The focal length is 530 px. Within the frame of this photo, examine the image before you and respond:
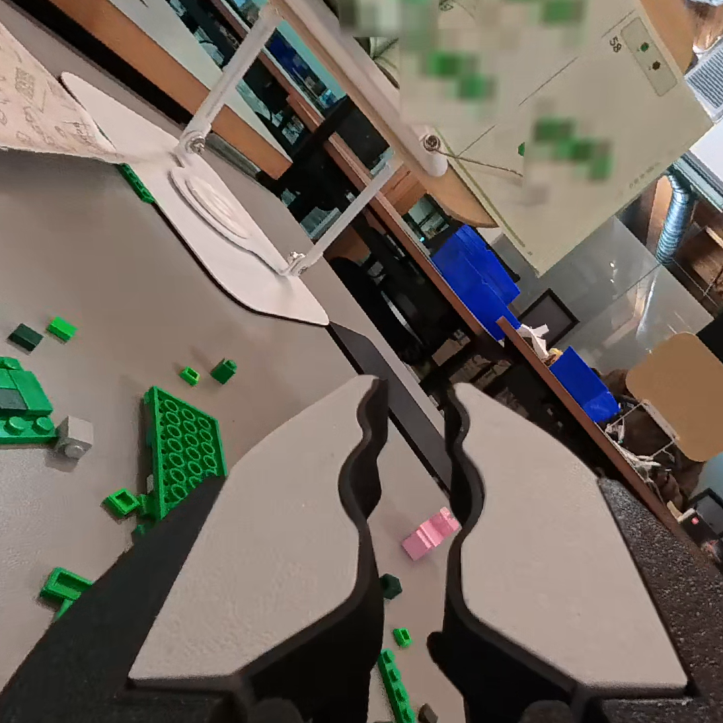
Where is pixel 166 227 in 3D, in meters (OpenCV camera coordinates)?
(-0.124, -0.082, 0.381)

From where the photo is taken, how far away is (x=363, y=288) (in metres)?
2.50

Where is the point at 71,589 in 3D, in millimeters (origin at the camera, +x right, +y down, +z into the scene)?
(-76, 62, 143)

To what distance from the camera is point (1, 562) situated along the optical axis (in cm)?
13.7

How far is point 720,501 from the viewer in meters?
2.25

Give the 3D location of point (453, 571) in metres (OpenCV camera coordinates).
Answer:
(0.014, 0.031, 0.072)

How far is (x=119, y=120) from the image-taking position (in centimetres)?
45.5

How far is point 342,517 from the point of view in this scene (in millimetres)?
83

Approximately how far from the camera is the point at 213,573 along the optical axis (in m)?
0.07

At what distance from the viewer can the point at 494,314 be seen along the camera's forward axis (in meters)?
1.88

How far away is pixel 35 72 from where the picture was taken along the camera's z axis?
0.35 meters

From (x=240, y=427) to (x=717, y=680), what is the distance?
0.24 metres

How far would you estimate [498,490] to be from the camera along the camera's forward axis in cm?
8.7
